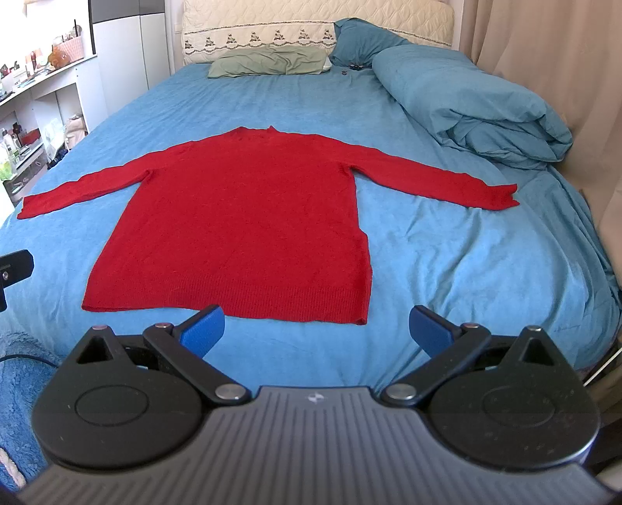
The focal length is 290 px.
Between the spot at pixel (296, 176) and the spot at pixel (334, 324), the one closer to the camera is the spot at pixel (334, 324).
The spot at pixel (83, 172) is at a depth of 59.6 centimetres.
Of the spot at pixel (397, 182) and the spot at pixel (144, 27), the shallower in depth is the spot at pixel (397, 182).
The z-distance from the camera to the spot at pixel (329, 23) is 148.5 centimetres.
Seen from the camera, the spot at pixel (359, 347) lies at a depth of 33.5 centimetres.
